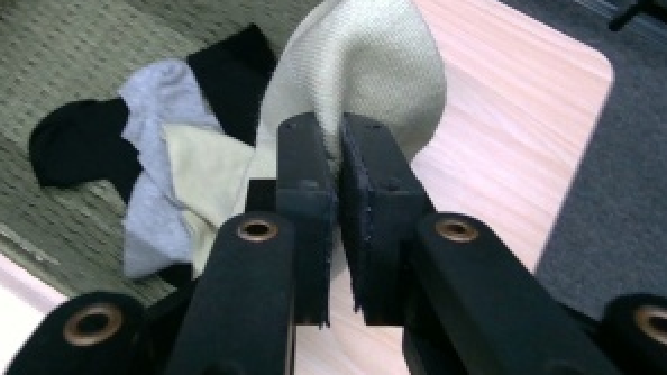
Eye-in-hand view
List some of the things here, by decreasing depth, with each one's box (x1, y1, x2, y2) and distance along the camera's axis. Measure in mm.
black sock: [186, 25, 276, 146]; 443 mm
black sock: [29, 99, 141, 202]; 418 mm

